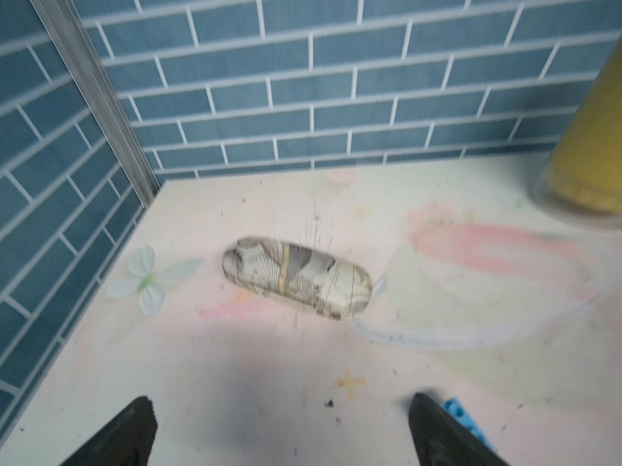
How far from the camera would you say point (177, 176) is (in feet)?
1.600

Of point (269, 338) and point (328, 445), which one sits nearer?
point (328, 445)

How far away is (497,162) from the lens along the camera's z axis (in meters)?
0.417

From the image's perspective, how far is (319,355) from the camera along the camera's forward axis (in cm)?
22.3

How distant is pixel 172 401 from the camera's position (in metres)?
0.196

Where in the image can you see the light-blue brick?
(461,415)

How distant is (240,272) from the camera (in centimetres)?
25.8

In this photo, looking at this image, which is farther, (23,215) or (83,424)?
(23,215)

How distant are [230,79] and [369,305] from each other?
36.2 centimetres

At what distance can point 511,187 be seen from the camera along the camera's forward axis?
37.5cm

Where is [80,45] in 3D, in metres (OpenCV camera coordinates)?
(-0.317, -0.241, 0.338)

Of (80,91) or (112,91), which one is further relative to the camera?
(112,91)

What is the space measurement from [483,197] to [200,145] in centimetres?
43.8

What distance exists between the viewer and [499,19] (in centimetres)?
37.7

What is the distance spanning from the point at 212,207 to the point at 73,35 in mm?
277

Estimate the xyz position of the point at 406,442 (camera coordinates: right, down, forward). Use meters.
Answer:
(0.065, 0.135, 0.181)

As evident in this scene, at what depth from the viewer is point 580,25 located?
1.271ft

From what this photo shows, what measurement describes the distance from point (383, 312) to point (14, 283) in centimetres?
41.0
